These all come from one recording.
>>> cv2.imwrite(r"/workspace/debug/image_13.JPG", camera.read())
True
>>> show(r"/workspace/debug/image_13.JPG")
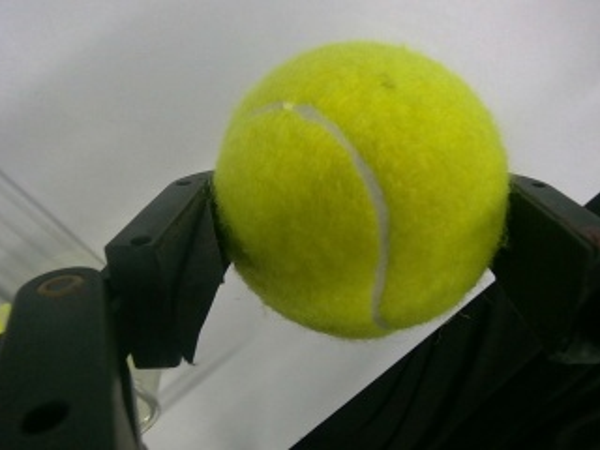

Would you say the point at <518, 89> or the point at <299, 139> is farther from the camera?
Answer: The point at <518, 89>
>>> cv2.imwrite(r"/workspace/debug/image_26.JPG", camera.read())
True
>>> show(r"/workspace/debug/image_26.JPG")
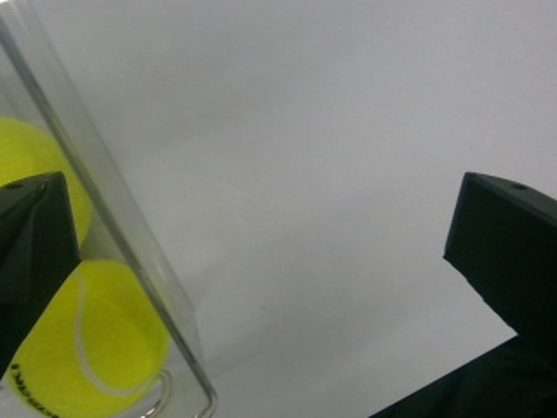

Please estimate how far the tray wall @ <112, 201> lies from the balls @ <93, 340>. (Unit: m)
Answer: Roughly 0.074 m
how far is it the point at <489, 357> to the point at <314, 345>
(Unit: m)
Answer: Roughly 0.181 m
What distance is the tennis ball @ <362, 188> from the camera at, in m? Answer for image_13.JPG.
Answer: Roughly 0.079 m
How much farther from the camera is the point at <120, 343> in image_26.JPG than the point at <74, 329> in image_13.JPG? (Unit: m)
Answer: 0.073 m
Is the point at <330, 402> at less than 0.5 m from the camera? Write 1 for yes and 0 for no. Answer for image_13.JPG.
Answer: 1
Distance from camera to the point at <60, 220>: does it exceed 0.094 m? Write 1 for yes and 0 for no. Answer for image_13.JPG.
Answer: 1
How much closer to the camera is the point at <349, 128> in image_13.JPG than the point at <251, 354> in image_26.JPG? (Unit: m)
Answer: 0.148 m
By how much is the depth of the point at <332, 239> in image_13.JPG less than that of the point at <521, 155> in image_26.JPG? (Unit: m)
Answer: 0.171 m
